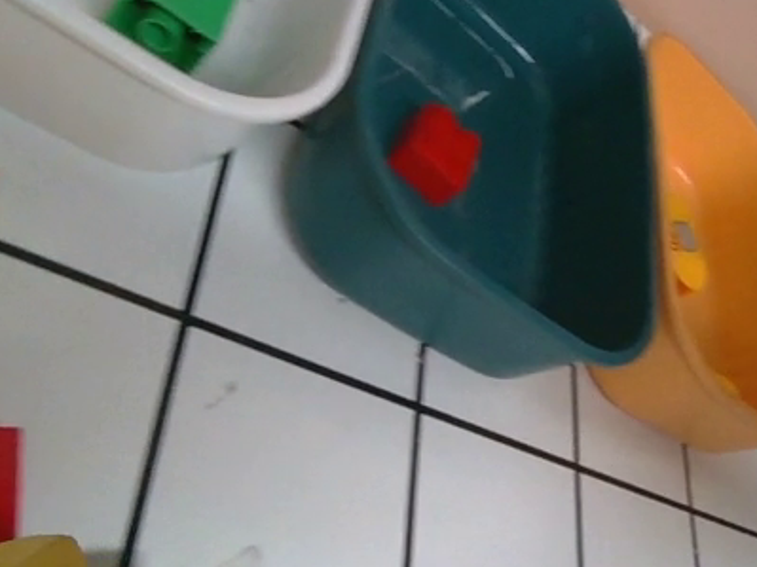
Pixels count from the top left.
Toward the red lego at pixel [437, 154], the green lego at pixel [175, 4] must move in the image in this vertical direction: down.
Carrying the green lego at pixel [175, 4] to the red lego at pixel [437, 154] means a horizontal move to the right in the frame.
